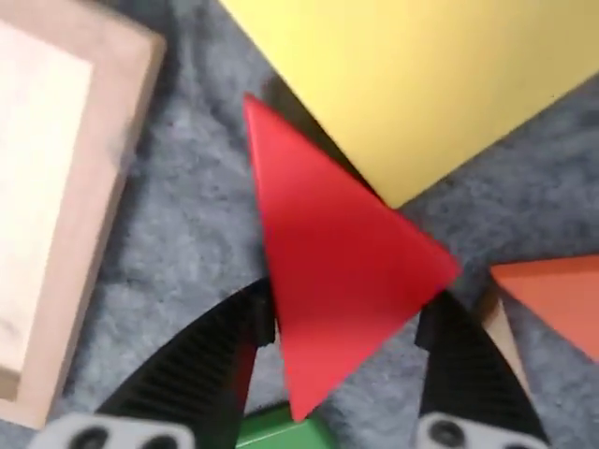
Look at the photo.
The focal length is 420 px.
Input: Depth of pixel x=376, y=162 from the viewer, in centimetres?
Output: 9.0 centimetres
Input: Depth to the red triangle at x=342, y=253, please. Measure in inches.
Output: 4.0 inches
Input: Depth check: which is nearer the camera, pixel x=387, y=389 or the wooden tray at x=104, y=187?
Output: The wooden tray at x=104, y=187
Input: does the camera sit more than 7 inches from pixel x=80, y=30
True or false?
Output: False
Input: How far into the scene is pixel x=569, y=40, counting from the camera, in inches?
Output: 3.1 inches
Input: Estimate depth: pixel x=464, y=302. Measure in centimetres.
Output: 11.9 centimetres
